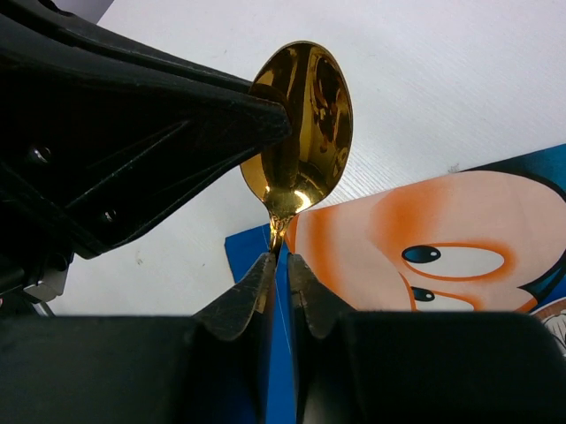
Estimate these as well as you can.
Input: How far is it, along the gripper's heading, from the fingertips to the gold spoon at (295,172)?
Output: Looks like 1.7 centimetres.
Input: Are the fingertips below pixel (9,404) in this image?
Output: No.
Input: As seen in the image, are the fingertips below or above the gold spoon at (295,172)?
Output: The fingertips appear below the gold spoon at (295,172) in the image.
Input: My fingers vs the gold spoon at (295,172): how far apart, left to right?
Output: My estimate is 0.6 centimetres right.
